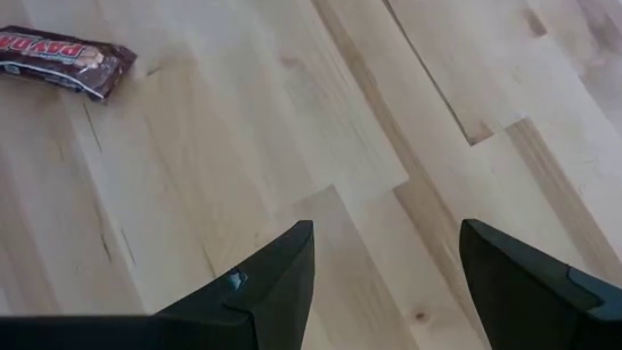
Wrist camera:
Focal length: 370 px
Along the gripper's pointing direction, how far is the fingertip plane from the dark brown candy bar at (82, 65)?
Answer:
Around 13.7 cm forward.
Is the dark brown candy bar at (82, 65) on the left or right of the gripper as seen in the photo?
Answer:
Confirmed: left.
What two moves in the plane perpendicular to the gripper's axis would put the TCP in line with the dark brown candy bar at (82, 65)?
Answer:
Shift 18.2 cm left and 4.0 cm up.
